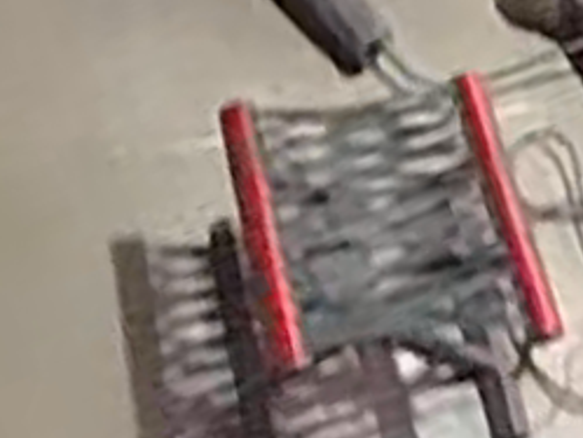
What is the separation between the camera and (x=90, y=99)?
1848 mm

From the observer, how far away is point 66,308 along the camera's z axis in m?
1.666

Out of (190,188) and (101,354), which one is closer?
(101,354)

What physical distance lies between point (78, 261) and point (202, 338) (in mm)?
150

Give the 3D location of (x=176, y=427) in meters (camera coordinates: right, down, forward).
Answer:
(-0.113, 0.204, 1.628)

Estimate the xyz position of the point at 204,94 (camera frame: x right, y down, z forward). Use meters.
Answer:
(-0.101, -0.145, 1.923)

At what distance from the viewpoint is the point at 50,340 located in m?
1.652

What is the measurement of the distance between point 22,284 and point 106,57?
0.390m

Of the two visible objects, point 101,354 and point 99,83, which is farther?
point 99,83

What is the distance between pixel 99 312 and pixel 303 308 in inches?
8.83

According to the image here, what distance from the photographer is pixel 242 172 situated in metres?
1.596

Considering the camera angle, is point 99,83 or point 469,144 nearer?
point 469,144

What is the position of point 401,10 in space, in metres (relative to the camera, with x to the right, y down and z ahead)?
(0.127, -0.241, 1.890)

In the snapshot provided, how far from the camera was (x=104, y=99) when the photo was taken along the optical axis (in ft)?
6.355

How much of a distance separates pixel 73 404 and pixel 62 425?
0.024 m

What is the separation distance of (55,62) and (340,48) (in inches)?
12.90

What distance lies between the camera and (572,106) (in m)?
1.843

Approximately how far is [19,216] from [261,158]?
11.00 inches

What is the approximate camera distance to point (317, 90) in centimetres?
188.4

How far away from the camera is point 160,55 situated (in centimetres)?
195.6

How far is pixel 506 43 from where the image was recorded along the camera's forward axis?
1886 mm
